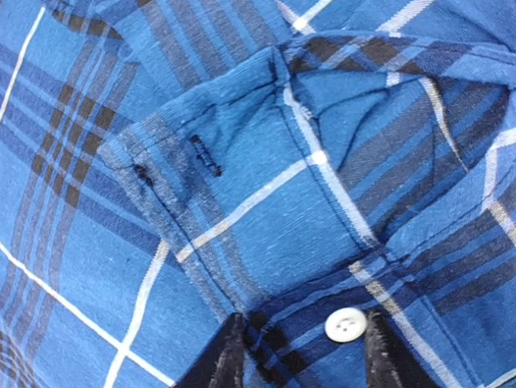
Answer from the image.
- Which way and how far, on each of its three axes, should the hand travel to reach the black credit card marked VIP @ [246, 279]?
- Can't see any black credit card marked VIP
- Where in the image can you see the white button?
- [344, 324]
